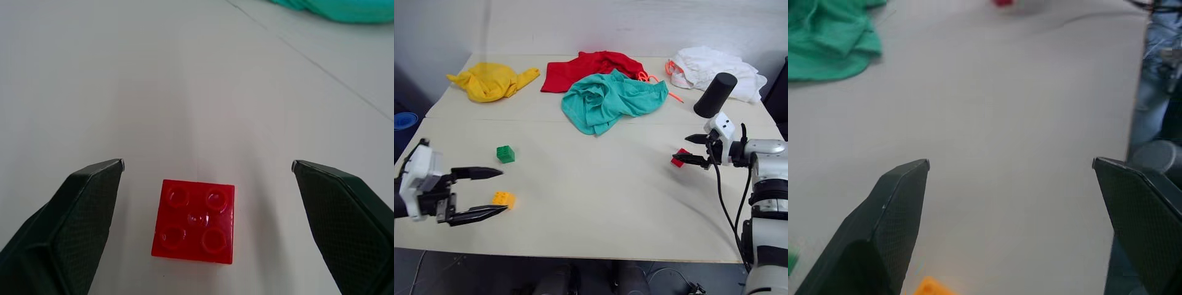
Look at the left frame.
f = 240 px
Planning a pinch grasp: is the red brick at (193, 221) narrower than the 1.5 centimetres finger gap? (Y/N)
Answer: N
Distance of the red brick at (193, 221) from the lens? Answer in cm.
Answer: about 9.3 centimetres
